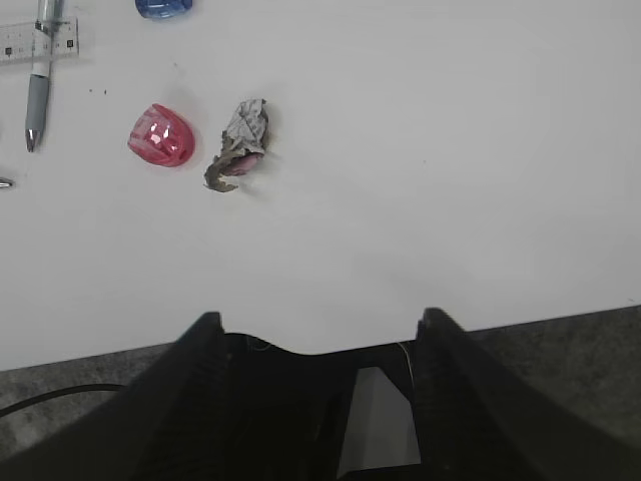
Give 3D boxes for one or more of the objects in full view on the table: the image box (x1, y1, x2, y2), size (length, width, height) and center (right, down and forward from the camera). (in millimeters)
1. crumpled foil wrapper: [204, 99, 268, 192], [63, 33, 34], [-52, -62, 324] mm

